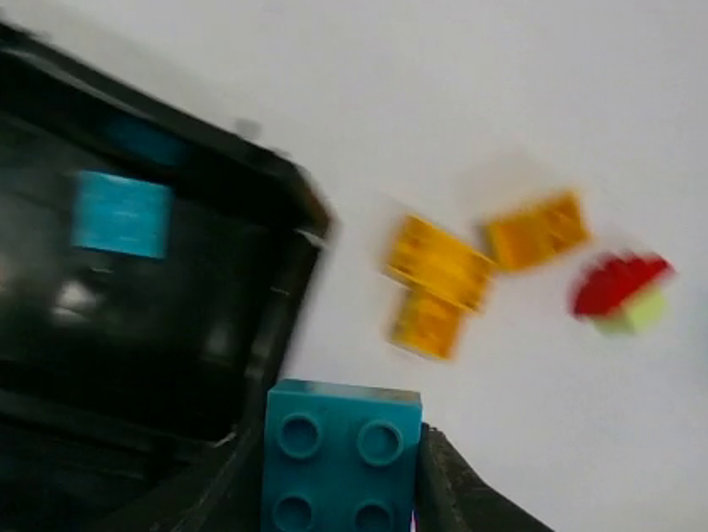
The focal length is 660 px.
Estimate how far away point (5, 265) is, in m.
0.279
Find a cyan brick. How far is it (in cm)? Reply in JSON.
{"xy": [340, 443], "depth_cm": 13.5}
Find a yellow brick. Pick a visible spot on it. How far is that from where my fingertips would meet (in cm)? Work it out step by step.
Where the fingertips would meet: pixel (337, 440), depth: about 14.9 cm
Yellow brick: pixel (434, 260), depth: about 35.3 cm
Ahead = object depth - fingertip depth = 35.3 - 14.9 = 20.4 cm
Right of the fingertips: about 4.3 cm
Down from the fingertips: about -7.3 cm
Total distance = sqrt(ahead^2 + right^2 + down^2) = sqrt(20.4^2 + 4.3^2 + (-7.3)^2) = 22.1 cm
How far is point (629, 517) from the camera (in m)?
0.470
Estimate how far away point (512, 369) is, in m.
0.408
